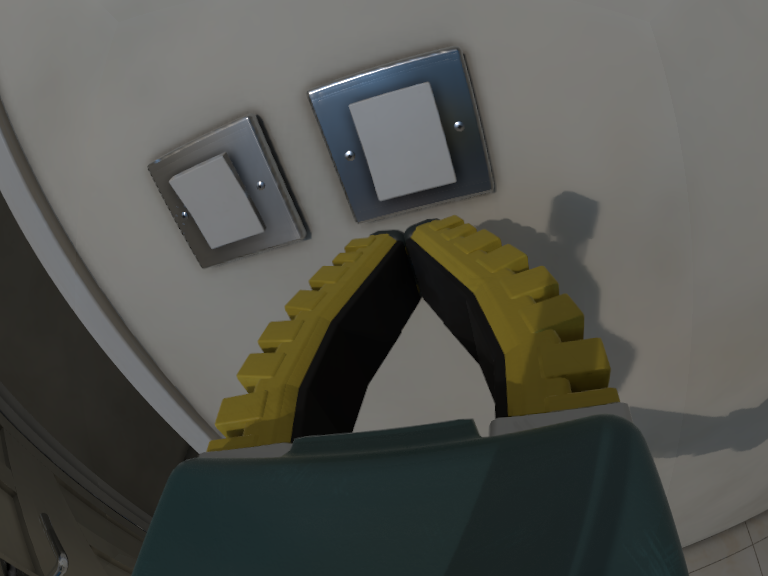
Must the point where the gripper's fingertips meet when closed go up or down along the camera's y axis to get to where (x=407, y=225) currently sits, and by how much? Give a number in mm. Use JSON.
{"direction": "up", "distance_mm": 30}

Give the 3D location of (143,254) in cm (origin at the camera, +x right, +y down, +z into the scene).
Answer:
(-18.9, -2.6, 26.9)

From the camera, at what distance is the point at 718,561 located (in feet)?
2.15

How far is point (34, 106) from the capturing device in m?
0.20

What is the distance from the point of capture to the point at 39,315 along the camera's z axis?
43.57 inches

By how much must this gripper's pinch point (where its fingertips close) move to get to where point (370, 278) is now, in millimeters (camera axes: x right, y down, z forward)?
(-15, 6, -25)

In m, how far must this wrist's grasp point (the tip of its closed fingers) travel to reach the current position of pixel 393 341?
0.03

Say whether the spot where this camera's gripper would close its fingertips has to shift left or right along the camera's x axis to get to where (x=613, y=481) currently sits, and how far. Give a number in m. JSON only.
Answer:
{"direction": "right", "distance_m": 0.016}

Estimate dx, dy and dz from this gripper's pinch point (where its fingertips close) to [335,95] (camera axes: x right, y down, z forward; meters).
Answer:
(-0.036, -0.093, 0.050)

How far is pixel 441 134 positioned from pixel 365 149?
41 mm

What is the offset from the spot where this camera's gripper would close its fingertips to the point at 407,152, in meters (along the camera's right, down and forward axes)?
(0.002, -0.063, 0.060)

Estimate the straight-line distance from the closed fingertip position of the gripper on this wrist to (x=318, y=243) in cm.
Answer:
12.9

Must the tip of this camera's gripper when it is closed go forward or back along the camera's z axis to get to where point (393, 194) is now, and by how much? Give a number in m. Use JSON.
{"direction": "forward", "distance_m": 0.071}

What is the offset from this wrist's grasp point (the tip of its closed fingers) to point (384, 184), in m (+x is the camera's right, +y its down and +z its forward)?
(-0.010, -0.047, 0.069)

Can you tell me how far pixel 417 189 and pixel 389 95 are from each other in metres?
0.05

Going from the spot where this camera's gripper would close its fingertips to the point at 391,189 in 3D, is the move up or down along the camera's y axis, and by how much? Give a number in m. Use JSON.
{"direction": "up", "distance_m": 0.045}

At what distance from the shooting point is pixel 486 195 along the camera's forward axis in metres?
0.23

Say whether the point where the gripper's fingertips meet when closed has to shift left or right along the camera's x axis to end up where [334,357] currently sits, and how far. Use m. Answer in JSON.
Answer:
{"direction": "left", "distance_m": 0.023}

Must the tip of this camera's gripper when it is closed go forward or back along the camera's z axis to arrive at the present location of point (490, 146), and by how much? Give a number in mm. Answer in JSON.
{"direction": "forward", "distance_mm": 70}

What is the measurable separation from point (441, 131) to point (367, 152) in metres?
0.04
